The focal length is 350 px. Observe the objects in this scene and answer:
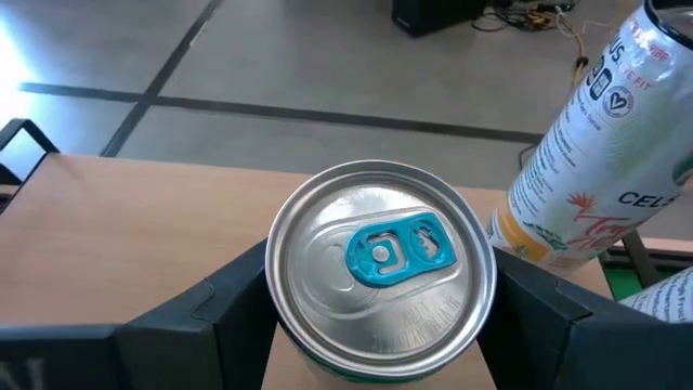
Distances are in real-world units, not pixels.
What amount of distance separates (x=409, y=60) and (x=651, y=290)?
2205 millimetres

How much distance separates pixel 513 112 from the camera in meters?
1.892

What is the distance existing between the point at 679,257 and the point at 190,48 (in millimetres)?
2388

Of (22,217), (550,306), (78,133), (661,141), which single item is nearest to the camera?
(550,306)

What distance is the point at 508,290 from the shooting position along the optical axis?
3.05 inches

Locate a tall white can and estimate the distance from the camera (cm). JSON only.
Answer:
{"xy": [586, 163], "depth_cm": 14.0}

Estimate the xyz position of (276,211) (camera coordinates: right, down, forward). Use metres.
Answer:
(-0.047, 0.011, 0.241)

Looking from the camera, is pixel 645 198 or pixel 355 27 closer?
pixel 645 198

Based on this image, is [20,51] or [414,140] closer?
[414,140]

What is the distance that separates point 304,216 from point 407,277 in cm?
2.9

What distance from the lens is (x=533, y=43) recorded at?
7.464 ft

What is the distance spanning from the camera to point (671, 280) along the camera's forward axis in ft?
0.340

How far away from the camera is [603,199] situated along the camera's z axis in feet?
0.467

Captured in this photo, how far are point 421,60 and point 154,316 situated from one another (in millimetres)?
2288

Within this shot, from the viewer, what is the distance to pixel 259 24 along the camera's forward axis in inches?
90.53

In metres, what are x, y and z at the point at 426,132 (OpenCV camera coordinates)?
(0.405, -0.315, 1.772)

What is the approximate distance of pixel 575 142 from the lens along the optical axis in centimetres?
14.2

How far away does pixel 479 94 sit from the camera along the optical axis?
1.958 meters
